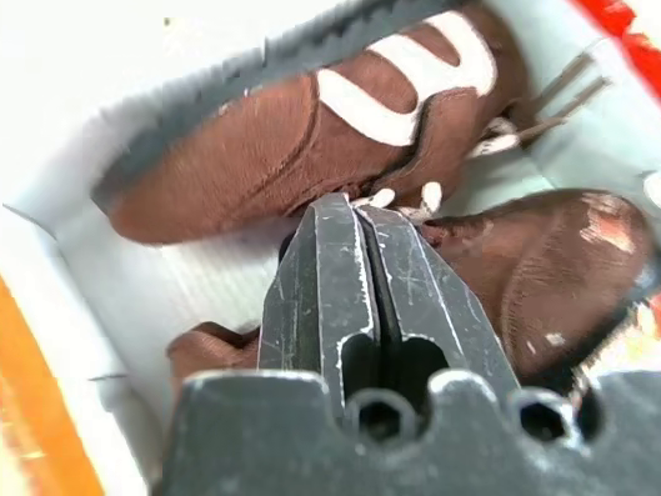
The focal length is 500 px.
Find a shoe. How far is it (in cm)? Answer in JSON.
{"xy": [392, 116], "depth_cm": 15.8}
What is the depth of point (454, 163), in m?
0.170
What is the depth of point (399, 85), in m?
0.160
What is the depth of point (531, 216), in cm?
15.1
